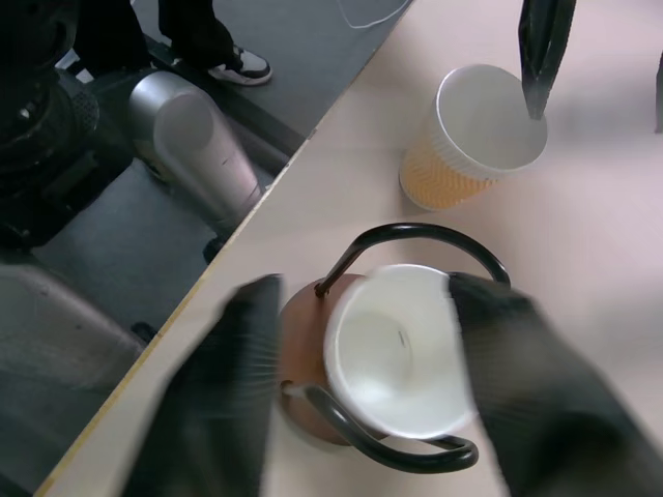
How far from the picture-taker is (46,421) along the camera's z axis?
2.695ft

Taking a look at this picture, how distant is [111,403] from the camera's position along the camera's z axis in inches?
9.12

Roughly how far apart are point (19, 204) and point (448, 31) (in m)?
0.380

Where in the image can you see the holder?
[303, 352]

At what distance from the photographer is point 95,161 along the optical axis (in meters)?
0.343

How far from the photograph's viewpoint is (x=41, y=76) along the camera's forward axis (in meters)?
0.259

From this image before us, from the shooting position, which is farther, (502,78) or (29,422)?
(29,422)

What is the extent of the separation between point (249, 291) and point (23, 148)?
0.288 m

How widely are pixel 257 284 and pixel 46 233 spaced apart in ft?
1.105

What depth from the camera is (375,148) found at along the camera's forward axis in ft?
1.013

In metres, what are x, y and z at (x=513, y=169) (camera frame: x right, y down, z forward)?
(0.099, -0.043, 0.219)

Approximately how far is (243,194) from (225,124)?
8.6 cm

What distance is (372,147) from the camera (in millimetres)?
309

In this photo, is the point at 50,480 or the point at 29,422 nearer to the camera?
the point at 50,480

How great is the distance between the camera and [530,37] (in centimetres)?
17.3

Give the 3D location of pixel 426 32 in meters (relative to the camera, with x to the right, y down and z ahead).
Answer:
(0.085, -0.188, 0.354)

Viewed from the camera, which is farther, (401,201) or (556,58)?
(401,201)

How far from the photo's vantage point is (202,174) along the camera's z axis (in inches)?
17.77
